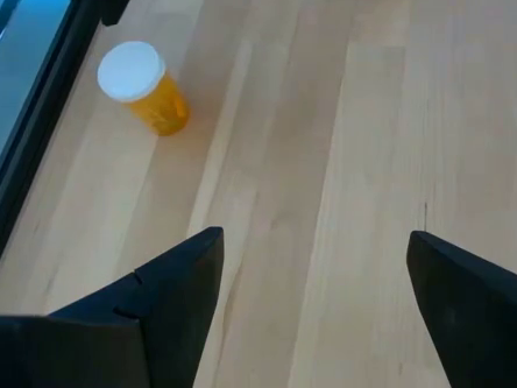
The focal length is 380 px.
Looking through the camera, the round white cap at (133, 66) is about 10.2 in away.
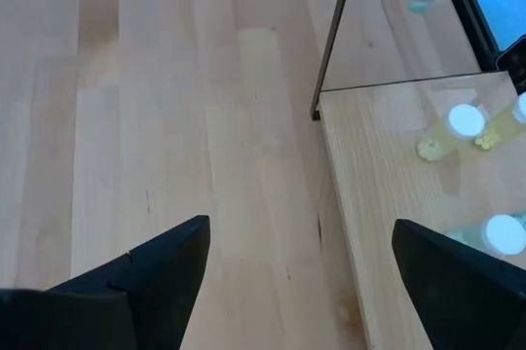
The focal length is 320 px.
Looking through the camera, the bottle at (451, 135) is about 9.3 in away.
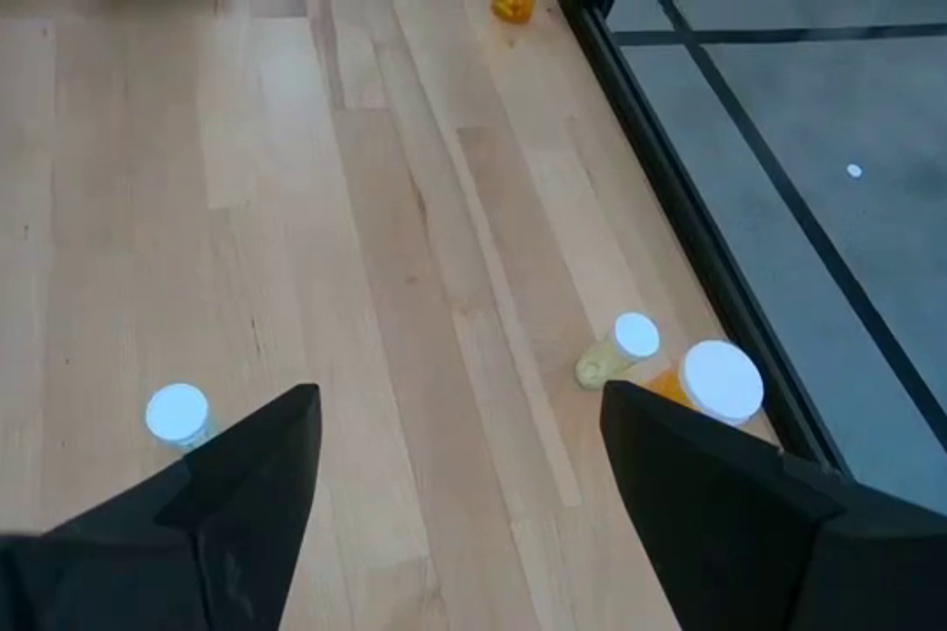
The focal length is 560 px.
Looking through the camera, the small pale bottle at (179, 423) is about 9.9 in away.
